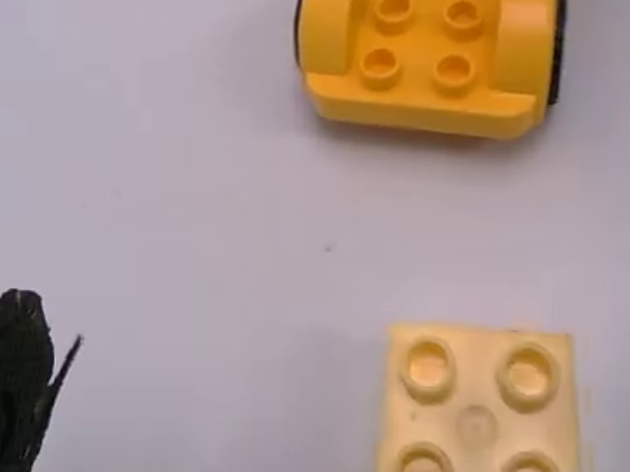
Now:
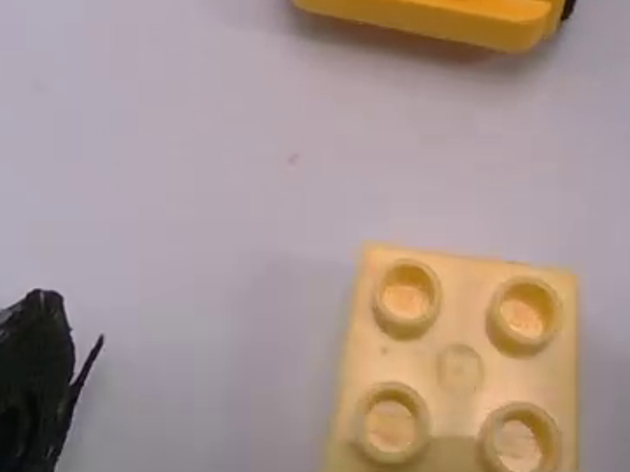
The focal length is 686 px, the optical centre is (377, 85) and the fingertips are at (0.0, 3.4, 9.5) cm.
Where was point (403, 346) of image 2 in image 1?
[428, 410]
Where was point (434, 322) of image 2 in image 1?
[453, 388]
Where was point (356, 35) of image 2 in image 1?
[371, 136]
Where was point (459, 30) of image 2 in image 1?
[459, 126]
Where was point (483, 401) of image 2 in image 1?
[498, 453]
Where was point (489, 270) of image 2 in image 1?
[494, 339]
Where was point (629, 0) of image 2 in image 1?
[610, 78]
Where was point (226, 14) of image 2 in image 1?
[258, 124]
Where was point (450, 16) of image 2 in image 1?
[450, 115]
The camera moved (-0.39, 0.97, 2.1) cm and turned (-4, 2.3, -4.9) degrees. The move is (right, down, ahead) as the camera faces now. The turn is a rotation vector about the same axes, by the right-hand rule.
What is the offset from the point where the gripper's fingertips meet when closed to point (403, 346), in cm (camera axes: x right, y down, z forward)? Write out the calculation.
Match in image 1: (428, 410)
Lens distortion: small
With the camera's turn undone = (428, 410) rotated by (4, -2.3, 4.9) degrees = (374, 355)
Parallax in x = 374 - 403 = -29 px
Pixels from centre = 374 - 377 = -3 px
Depth = (focal length * move right - pixels from centre * move ahead) / parallax = (686 * (-0.39) - (-3) * 2.1) / (-29) = (-267.54 - (-6.3)) / (-29) = -261.24 / (-29) = 9.0 cm
Right of the camera = (x - centre x) * depth / focal length = (403 - 377) * 9.0 / 686 = 0.3 cm
Down from the camera = (y - centre y) * depth / focal length = (346 - 85) * 9.0 / 686 = 3.4 cm
Offset = (right, down, depth) - fingertips = (0.3, 3.4, 9.0) - (0.0, 3.4, 9.5) = (0.3, 0.0, -0.5) cm
Between the fingers? yes
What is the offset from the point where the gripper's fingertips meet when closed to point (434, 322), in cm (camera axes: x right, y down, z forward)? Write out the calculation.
Match in image 1: (453, 388)
Lens distortion: small
With the camera's turn undone = (453, 388) rotated by (4, -2.3, 4.9) degrees = (400, 336)
Parallax in x = 400 - 434 = -34 px
Pixels from centre = 400 - 377 = 23 px
Depth = (focal length * move right - pixels from centre * move ahead) / parallax = (686 * (-0.39) - 23 * 2.1) / (-34) = (-267.54 - 48.3) / (-34) = -315.84 / (-34) = 9.3 cm
Right of the camera = (x - centre x) * depth / focal length = (434 - 377) * 9.3 / 686 = 0.8 cm
Down from the camera = (y - centre y) * depth / focal length = (322 - 85) * 9.3 / 686 = 3.2 cm
Offset = (right, down, depth) - fingertips = (0.8, 3.2, 9.3) - (0.0, 3.4, 9.5) = (0.8, -0.2, -0.2) cm
Between the fingers? yes
